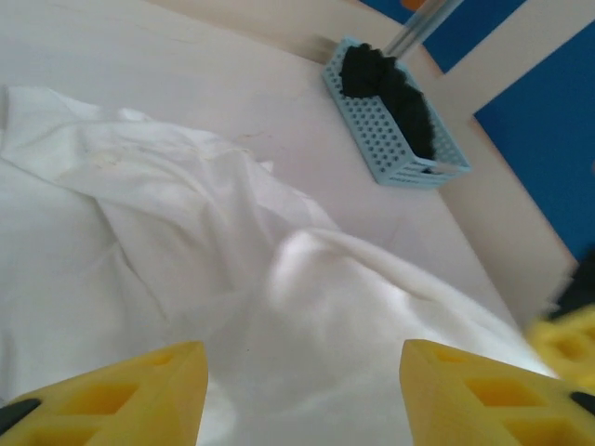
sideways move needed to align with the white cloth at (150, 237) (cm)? left 11.7
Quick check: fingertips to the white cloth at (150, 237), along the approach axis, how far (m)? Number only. 0.179
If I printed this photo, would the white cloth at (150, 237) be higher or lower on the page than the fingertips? higher
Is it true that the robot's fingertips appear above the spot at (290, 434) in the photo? yes
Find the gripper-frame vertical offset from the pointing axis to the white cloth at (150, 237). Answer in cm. down 6.0
